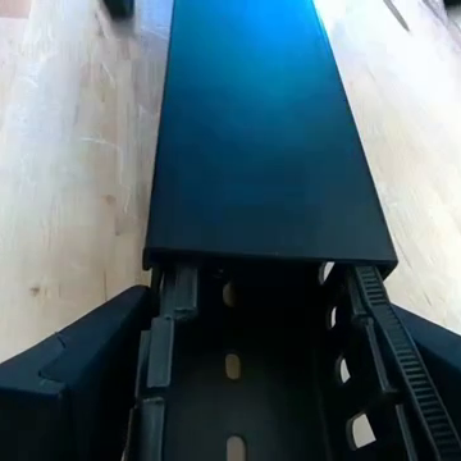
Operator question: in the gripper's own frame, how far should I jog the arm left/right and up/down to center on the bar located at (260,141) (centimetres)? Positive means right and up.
[0.4, 4.1]

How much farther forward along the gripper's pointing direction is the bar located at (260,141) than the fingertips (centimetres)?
1.2

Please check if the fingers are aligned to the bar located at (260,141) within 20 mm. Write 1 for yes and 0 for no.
0

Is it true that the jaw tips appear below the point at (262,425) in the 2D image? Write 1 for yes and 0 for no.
0

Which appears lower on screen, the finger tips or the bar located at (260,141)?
the finger tips

